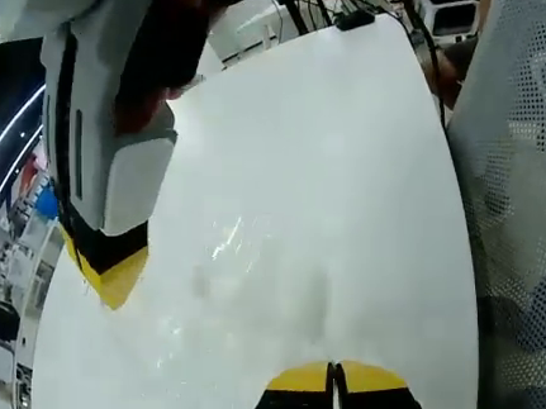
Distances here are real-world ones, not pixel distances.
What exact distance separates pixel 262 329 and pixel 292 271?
52 millimetres

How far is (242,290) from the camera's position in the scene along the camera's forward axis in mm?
221

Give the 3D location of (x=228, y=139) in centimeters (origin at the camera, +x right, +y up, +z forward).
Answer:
(-7.2, 10.1, 41.1)

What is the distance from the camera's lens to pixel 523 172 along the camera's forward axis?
0.344ft

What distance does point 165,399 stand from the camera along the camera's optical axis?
19.4 centimetres

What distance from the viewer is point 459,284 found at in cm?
13.2

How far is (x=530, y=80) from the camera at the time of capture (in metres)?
0.087

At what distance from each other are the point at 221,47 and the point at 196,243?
4.733 meters

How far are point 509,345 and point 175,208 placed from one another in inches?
15.84

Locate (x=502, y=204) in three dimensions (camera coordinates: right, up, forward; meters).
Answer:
(0.147, 0.005, 0.128)

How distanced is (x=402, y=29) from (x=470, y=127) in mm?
389

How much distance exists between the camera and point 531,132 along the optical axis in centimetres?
9.4

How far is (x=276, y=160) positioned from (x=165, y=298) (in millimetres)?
201

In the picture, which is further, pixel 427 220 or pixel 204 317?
pixel 204 317

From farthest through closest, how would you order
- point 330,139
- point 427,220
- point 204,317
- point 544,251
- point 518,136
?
1. point 330,139
2. point 204,317
3. point 427,220
4. point 518,136
5. point 544,251

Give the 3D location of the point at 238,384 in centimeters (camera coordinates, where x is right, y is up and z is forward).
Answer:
(-3.3, -13.3, 16.9)

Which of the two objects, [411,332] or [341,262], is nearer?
[411,332]

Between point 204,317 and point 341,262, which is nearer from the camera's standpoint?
point 341,262

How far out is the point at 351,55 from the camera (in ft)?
1.347

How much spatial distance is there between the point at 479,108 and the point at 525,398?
0.682 feet

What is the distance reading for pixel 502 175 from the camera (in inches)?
5.05

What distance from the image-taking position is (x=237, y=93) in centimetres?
54.4

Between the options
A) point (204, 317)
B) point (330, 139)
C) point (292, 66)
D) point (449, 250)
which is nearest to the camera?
point (449, 250)
